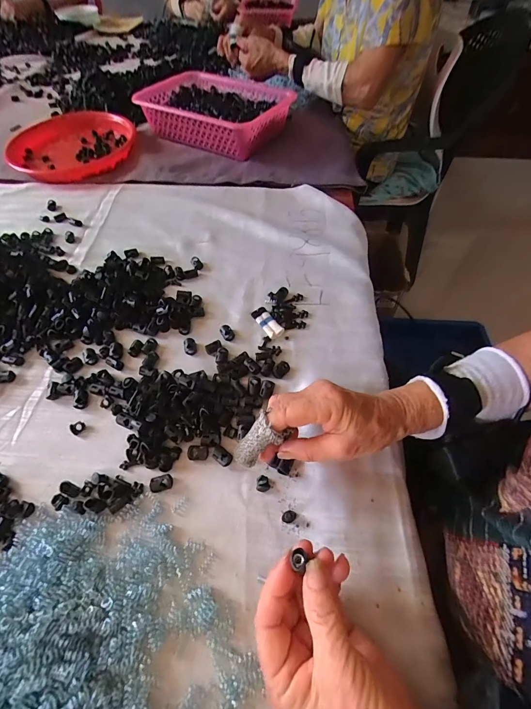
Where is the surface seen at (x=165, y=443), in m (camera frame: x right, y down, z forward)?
(-0.100, 0.089, 0.329)

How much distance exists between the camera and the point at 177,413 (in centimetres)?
34.0

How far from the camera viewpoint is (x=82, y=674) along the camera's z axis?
0.22 m

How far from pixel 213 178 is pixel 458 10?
434 millimetres

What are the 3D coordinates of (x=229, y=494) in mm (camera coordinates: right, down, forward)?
(-33, 130, 305)

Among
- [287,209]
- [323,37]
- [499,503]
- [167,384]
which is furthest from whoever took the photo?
[323,37]

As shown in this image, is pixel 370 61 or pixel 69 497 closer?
pixel 69 497

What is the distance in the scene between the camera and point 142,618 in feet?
0.81

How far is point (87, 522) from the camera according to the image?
286mm

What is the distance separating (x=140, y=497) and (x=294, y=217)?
43.8 centimetres

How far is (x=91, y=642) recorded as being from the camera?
0.24 m

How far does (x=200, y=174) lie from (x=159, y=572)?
59.7cm

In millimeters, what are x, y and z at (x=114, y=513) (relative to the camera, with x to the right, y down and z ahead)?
(-134, 140, 291)

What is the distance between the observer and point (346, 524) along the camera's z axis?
11.25 inches

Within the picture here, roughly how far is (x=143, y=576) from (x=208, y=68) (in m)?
1.01

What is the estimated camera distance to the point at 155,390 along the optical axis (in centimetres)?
35.1

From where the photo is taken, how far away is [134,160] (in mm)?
612

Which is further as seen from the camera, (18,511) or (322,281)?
(322,281)

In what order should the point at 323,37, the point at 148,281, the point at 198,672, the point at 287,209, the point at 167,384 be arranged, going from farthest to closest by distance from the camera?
1. the point at 323,37
2. the point at 287,209
3. the point at 148,281
4. the point at 167,384
5. the point at 198,672

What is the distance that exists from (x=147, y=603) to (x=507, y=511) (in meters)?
0.29

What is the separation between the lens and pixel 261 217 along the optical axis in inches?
20.24

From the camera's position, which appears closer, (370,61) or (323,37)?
(370,61)

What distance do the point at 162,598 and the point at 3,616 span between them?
0.11m
